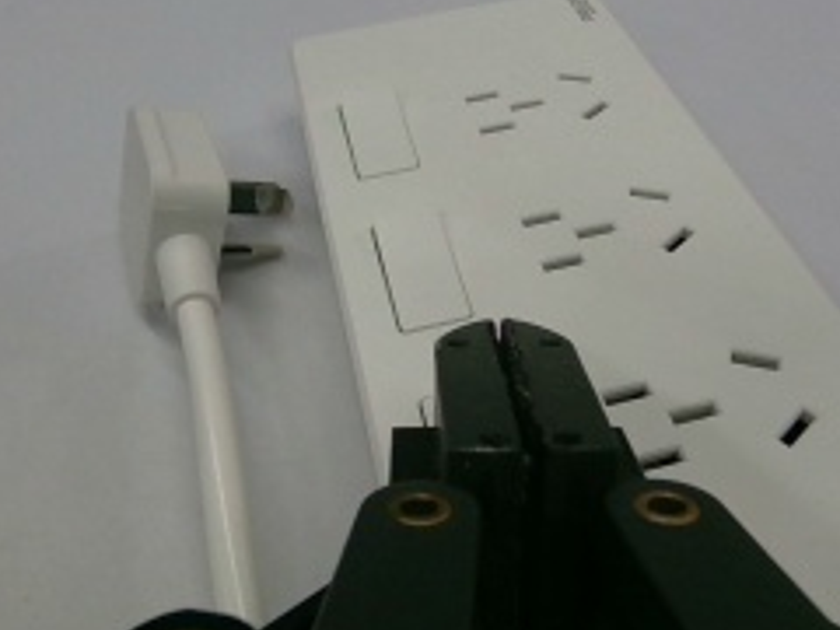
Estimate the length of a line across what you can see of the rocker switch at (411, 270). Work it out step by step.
True size ≈ 1.3 cm
Edges: (387, 278), (451, 259)
Size in pixels = √((451 - 387)² + (278 - 259)²) = 67 px
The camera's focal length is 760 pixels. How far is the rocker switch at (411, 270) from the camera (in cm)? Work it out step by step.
Distance = focal length × true size / size in pixels = 760 × 1.3 / 67 = 14.7 cm
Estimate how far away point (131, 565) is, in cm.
13.8
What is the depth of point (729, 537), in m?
0.065
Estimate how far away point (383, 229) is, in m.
0.152
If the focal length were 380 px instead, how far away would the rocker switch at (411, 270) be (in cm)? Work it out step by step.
Distance = focal length × true size / size in pixels = 380 × 1.3 / 67 = 7.4 cm
